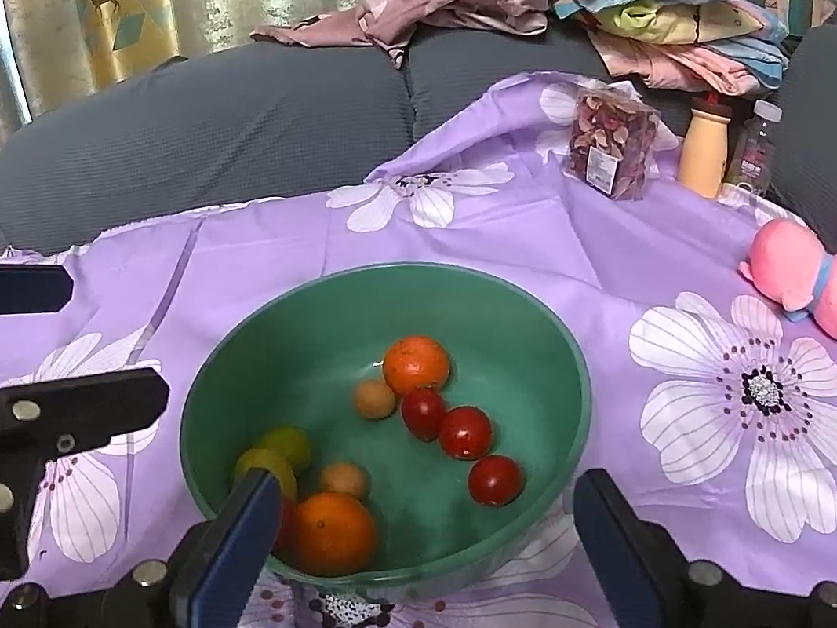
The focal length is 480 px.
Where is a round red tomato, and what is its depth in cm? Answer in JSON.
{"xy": [493, 483], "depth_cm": 24.2}
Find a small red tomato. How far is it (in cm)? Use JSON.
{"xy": [467, 431], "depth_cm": 26.4}
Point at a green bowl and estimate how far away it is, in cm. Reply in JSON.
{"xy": [293, 363], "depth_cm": 30.3}
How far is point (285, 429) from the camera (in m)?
0.270
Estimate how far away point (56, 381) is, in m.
0.090
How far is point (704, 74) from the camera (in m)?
0.488
